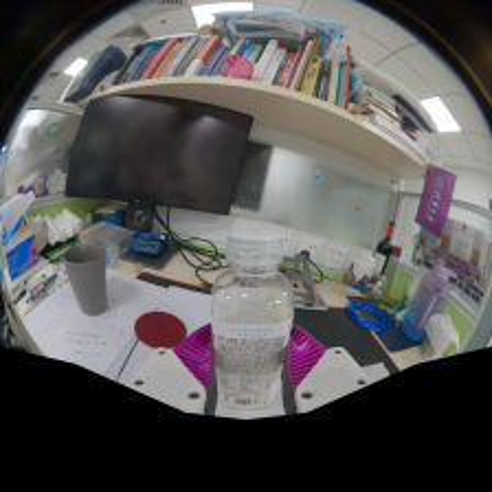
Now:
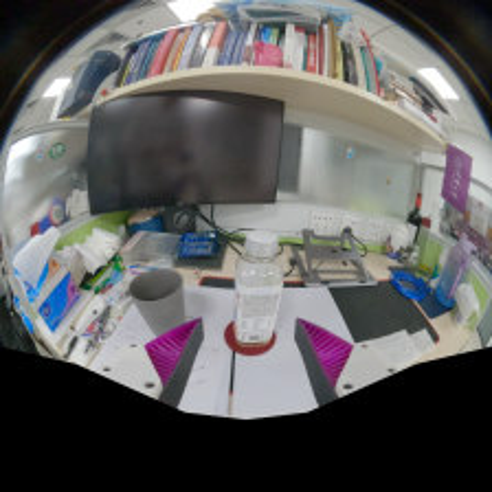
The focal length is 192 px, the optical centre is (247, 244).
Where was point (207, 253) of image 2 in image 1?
[152, 252]
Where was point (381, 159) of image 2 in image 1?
[352, 184]
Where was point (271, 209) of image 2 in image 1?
[225, 223]
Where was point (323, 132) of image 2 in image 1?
[292, 152]
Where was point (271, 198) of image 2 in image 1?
[224, 211]
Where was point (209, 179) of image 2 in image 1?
[168, 181]
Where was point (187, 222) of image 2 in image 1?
[145, 223]
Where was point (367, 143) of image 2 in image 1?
[339, 167]
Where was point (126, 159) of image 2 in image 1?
[103, 151]
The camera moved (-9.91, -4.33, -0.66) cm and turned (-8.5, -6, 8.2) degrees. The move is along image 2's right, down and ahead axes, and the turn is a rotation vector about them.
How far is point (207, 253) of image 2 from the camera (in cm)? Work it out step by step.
In image 1: (152, 252)
Lens distortion: too large to triangulate
Depth by eye ~ 52.2 cm
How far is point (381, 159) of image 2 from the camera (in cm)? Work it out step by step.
In image 1: (352, 184)
Lens distortion: too large to triangulate
Depth by eye ~ 54.0 cm
